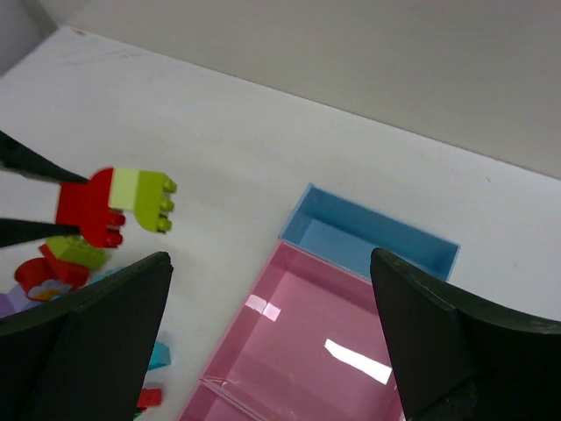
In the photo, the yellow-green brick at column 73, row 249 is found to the left of the gripper.
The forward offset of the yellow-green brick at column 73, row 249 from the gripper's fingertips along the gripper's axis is 13.8 cm.
